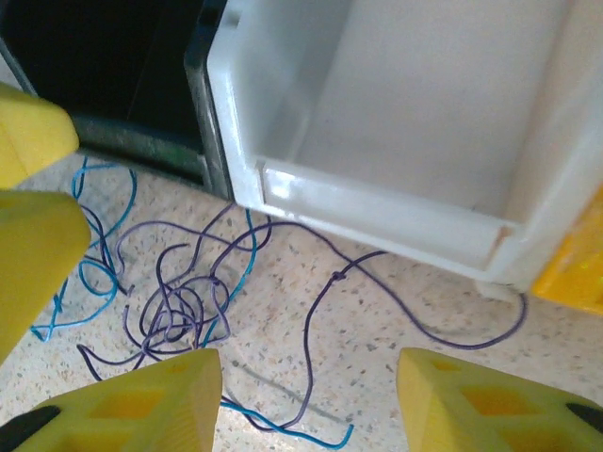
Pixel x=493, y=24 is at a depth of 0.169 m.
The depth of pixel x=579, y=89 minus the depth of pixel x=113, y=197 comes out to -0.129 m.
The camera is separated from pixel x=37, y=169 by 0.132 m.
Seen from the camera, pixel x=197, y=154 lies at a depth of 0.159 m.
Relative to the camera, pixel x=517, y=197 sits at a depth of 0.137 m.
